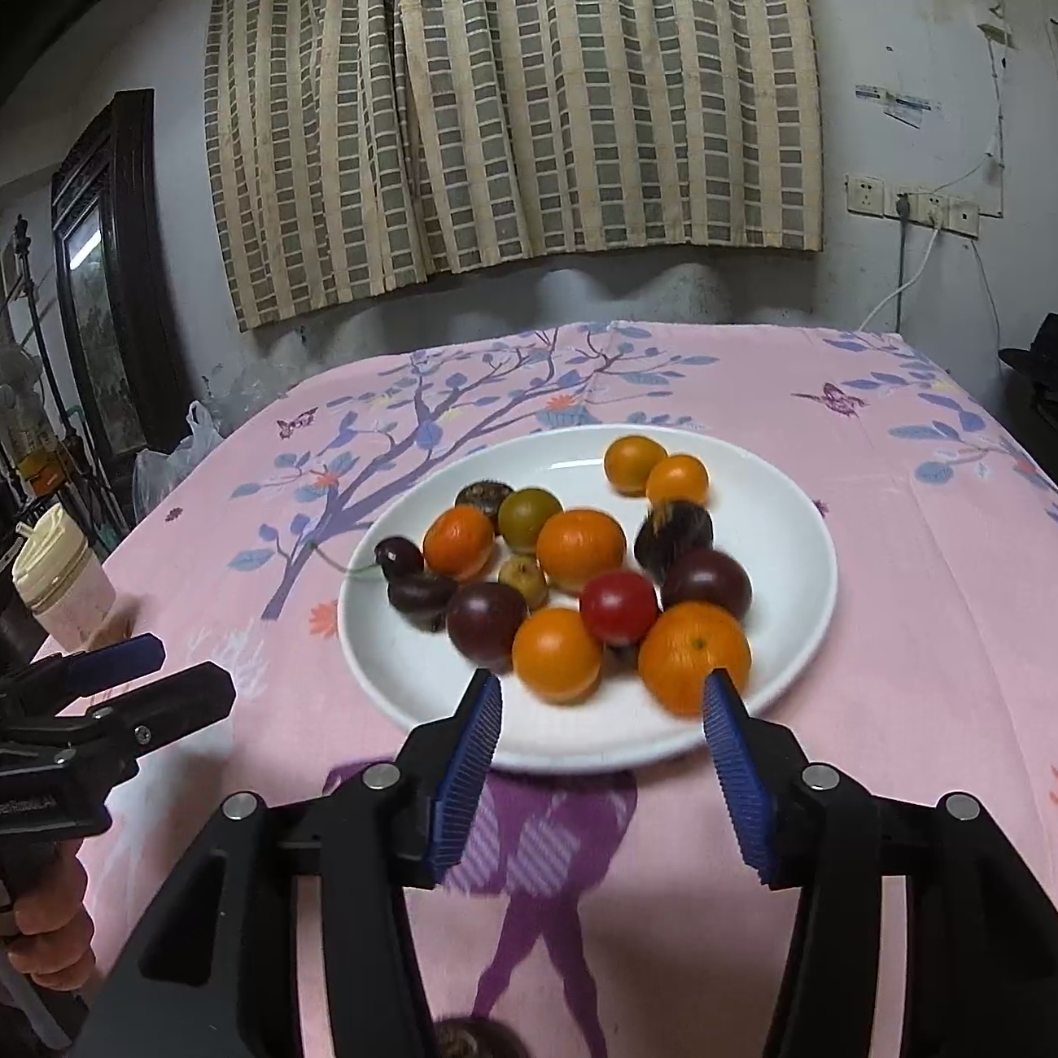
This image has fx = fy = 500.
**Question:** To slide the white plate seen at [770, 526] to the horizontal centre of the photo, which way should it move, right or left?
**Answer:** left

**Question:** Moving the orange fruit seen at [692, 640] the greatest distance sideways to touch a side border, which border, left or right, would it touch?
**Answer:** left

